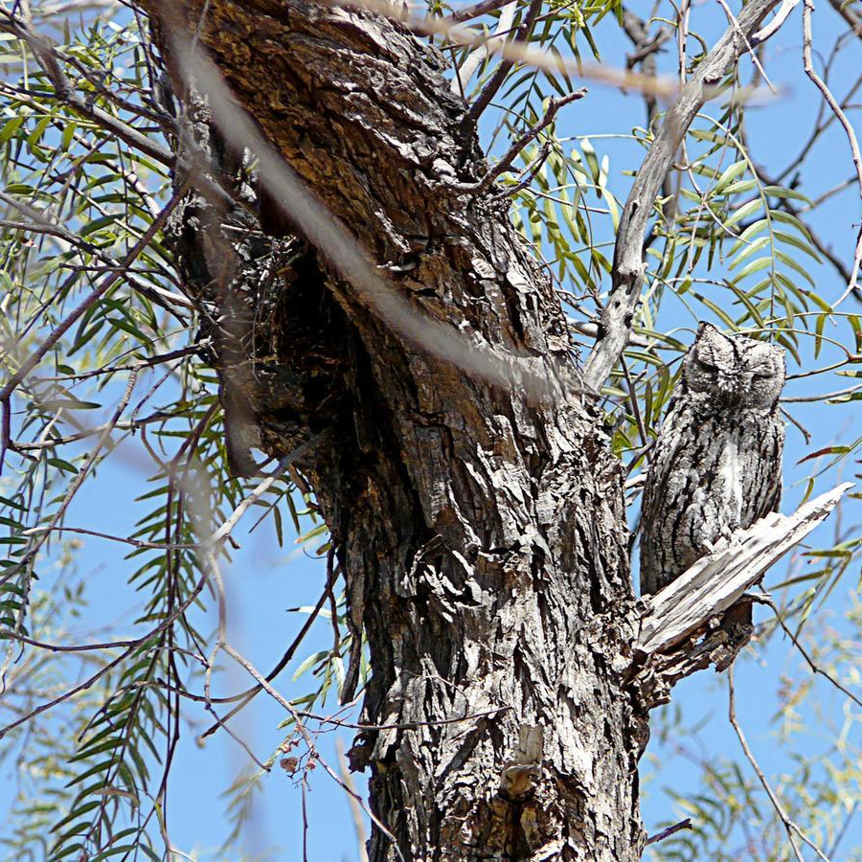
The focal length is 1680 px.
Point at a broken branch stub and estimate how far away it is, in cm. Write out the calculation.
Location: (726, 576)
Endpoints: (637, 647), (850, 484)
Size in pixels = sqrt((850 - 637)**2 + (647 - 484)**2) = 268 px
Actual size ~ 18.0 cm
Distance from the camera = focal length * actual size / size in pixels = 1680 * 18.0 / 268 = 112.8 cm
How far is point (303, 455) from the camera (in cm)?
107.7
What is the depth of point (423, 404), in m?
1.038
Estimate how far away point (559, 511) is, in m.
1.046
